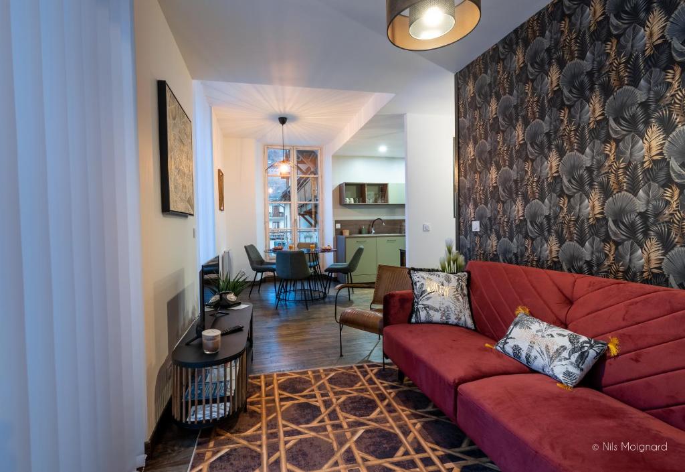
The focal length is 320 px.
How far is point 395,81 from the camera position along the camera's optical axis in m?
3.43

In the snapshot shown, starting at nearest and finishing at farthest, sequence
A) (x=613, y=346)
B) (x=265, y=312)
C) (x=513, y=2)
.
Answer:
(x=613, y=346), (x=513, y=2), (x=265, y=312)

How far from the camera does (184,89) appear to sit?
2.89 m

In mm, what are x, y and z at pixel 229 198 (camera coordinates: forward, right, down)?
(6328, -2277, -752)

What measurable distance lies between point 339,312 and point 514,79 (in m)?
3.31

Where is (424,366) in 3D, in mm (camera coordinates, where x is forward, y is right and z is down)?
(1883, 490, 779)

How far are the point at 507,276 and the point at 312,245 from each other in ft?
13.5

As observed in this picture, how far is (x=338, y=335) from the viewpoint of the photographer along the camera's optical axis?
353cm

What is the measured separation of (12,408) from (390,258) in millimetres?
5975

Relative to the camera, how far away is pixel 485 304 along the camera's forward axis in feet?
7.57

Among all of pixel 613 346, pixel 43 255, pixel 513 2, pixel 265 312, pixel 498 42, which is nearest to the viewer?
pixel 43 255

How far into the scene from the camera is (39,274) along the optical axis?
953mm

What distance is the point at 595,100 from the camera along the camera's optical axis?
6.19 feet

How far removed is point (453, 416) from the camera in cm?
163

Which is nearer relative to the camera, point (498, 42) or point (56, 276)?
point (56, 276)

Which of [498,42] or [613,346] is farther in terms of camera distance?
[498,42]

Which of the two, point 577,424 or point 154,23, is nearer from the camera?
point 577,424

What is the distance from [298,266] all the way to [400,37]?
3.47 meters

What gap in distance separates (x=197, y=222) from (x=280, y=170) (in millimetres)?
2485

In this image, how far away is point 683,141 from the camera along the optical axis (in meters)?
1.51

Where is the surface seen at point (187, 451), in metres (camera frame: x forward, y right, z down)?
(1.74, -0.85, 1.19)

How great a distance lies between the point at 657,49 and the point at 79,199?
2.73 meters

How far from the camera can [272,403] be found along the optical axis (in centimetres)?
217
